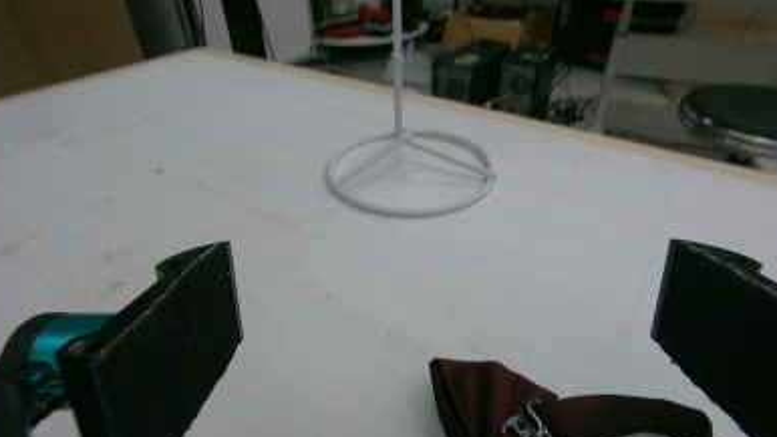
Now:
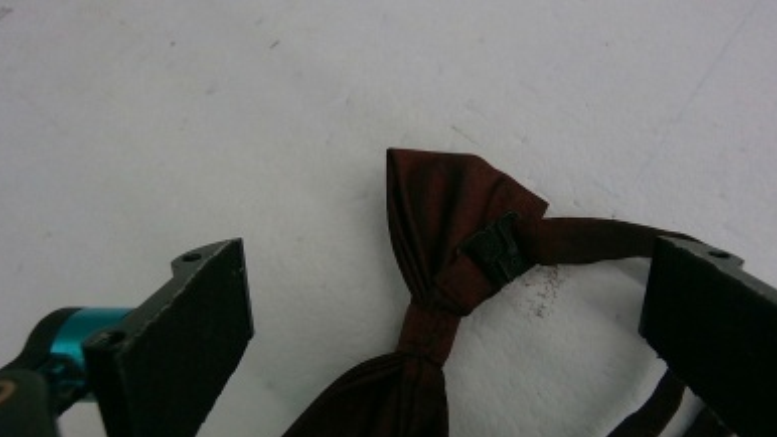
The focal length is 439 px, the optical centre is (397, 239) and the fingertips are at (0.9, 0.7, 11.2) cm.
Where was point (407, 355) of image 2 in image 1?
out of view
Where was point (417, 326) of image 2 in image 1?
out of view
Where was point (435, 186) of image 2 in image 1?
[470, 386]
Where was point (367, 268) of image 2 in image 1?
out of view
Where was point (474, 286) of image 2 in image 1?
out of view
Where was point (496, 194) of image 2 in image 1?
[516, 389]
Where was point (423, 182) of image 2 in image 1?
[462, 382]
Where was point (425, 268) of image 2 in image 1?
out of view
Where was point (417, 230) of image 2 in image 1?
[466, 416]
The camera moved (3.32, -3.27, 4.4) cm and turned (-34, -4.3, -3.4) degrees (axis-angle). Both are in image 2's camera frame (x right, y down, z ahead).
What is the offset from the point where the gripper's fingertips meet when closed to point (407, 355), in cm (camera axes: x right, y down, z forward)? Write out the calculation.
Same point in image 1: out of view, so can't triangulate
Estimated depth ≈ 13.4 cm
Right of the camera = (x - centre x) * depth / focal length = (407 - 397) * 13.4 / 439 = 0.3 cm
Down from the camera = (y - centre y) * depth / focal length = (355 - 239) * 13.4 / 439 = 3.5 cm
From the fingertips = (right, down, depth) - fingertips = (0.3, 3.5, 13.4) - (0.9, 0.7, 11.2) = (-0.6, 2.8, 2.2) cm
Between the fingers? no
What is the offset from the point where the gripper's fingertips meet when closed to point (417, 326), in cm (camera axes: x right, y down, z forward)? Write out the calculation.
Same point in image 1: out of view, so can't triangulate
Estimated depth ≈ 13.7 cm
Right of the camera = (x - centre x) * depth / focal length = (417 - 397) * 13.7 / 439 = 0.6 cm
Down from the camera = (y - centre y) * depth / focal length = (326 - 239) * 13.7 / 439 = 2.7 cm
From the fingertips = (right, down, depth) - fingertips = (0.6, 2.7, 13.7) - (0.9, 0.7, 11.2) = (-0.3, 2.0, 2.5) cm
Between the fingers? no
